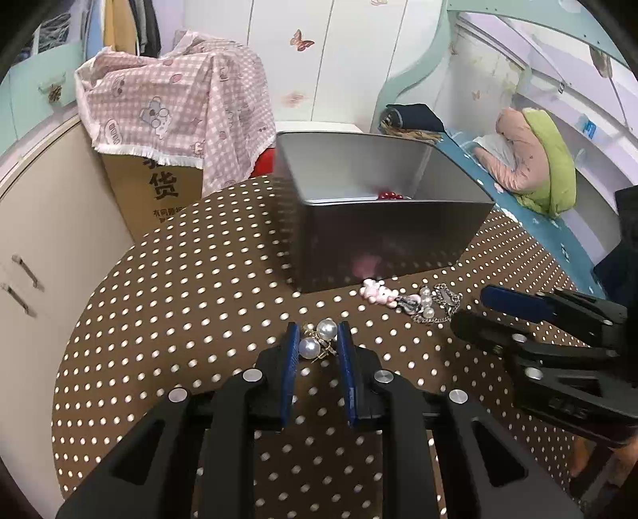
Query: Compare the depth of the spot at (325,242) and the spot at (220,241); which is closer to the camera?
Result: The spot at (325,242)
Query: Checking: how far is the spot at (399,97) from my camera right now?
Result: 1.193 m
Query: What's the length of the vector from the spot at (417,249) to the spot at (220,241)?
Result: 0.142 m
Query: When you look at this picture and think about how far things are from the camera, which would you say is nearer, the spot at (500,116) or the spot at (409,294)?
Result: The spot at (409,294)
